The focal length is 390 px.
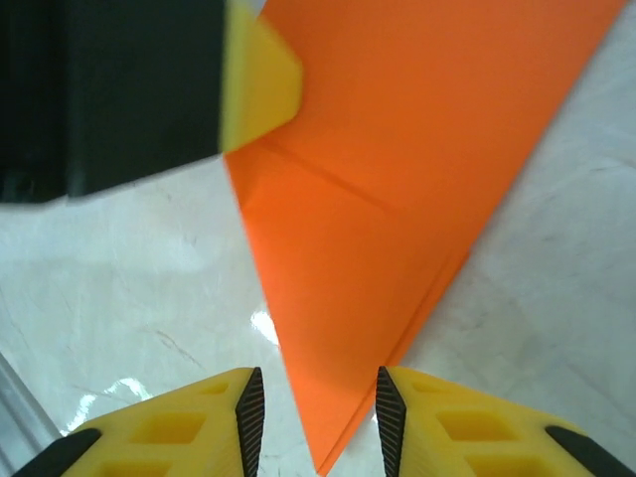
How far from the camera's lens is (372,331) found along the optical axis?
13.7cm

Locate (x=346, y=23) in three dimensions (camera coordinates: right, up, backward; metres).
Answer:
(0.012, 0.078, -0.139)

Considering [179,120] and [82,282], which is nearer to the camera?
[179,120]

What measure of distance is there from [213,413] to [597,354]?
0.108 metres

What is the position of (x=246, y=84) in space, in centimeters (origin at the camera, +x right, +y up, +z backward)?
(-1.7, 3.9, -9.8)

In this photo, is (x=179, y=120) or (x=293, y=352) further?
(x=293, y=352)

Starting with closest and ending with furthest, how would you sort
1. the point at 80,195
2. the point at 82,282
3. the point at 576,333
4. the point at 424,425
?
the point at 424,425
the point at 80,195
the point at 576,333
the point at 82,282

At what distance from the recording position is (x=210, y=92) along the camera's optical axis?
9.2cm

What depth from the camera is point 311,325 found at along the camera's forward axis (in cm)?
14.3

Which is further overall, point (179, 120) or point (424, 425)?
point (179, 120)

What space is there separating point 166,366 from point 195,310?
33 millimetres

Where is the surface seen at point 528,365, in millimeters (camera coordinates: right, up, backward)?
(66, -38, -119)

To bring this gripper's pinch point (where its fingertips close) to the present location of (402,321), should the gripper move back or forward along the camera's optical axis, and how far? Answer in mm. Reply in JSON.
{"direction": "forward", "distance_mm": 42}

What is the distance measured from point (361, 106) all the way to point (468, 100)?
3.6cm

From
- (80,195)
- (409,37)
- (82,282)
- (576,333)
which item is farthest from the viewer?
(82,282)

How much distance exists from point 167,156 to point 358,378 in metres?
0.097

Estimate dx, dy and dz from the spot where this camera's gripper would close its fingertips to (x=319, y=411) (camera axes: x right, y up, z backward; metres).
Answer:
(0.001, -0.028, -0.049)

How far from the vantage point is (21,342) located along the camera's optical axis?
25.0cm

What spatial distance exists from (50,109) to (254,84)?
0.047m

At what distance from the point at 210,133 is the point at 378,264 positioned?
0.072m

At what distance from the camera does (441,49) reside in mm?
131

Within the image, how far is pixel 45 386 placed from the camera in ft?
0.771

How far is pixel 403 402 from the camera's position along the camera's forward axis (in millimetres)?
72

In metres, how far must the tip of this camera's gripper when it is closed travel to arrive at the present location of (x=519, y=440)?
0.045

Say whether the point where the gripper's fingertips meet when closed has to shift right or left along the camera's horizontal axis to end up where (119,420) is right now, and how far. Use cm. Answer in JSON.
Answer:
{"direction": "left", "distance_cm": 3.4}

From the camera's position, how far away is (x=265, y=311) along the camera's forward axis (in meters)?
0.164

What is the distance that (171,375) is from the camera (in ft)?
0.614
